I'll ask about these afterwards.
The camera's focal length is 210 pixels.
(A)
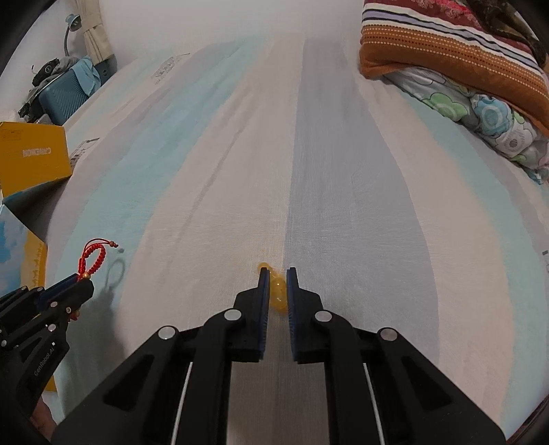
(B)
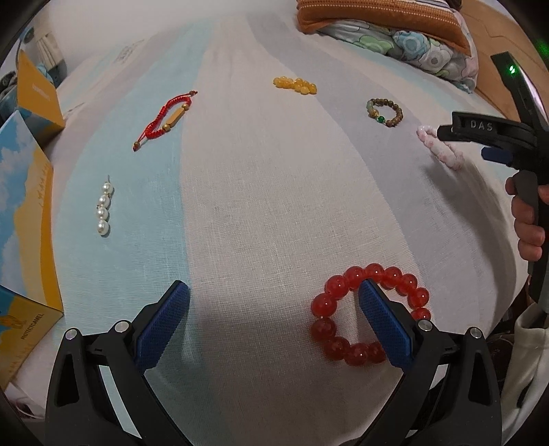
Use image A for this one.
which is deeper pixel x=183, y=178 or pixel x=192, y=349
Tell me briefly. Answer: Ranking pixel x=183, y=178 and pixel x=192, y=349 by depth, the farther comes out as pixel x=183, y=178.
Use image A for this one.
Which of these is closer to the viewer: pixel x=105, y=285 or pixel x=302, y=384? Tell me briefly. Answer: Comparing how far pixel x=105, y=285 and pixel x=302, y=384 are from the camera, the nearer is pixel x=302, y=384.
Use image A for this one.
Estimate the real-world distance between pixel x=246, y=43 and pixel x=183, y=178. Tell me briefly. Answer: The distance separating pixel x=246, y=43 and pixel x=183, y=178 is roughly 79 centimeters.
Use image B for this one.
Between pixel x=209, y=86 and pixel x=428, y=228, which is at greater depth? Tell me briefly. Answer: For pixel x=209, y=86 versus pixel x=428, y=228, the deeper object is pixel x=209, y=86.
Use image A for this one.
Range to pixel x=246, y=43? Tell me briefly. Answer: From the lens, pixel x=246, y=43 is about 64 centimeters away.
